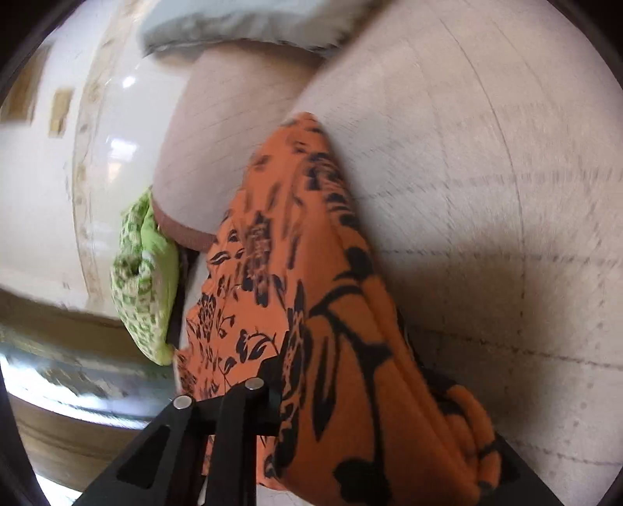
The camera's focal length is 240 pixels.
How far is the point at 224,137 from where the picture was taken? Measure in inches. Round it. 14 in.
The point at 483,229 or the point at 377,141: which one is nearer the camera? The point at 483,229.
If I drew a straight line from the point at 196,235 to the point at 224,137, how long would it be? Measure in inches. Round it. 9 in.
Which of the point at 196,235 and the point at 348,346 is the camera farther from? The point at 196,235.
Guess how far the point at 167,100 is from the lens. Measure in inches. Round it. 18 in.
